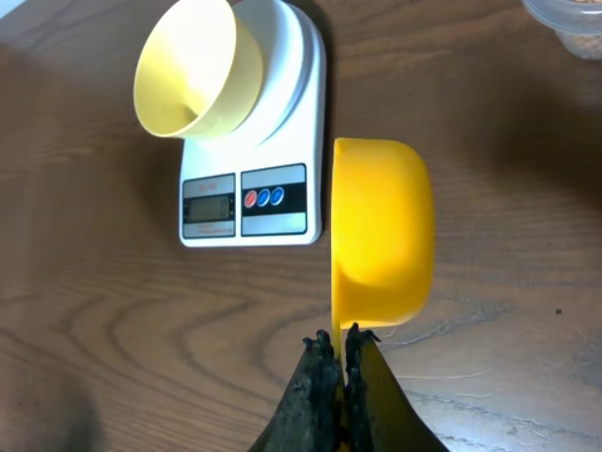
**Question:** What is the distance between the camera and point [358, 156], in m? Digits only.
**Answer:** 0.104

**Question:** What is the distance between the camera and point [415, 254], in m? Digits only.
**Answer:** 0.097

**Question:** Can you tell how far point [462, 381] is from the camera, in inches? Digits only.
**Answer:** 9.7

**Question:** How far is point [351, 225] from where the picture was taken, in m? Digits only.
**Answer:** 0.097

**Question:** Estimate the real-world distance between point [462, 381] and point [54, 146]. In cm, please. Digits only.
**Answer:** 61.5

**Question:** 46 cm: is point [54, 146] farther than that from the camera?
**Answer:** Yes.

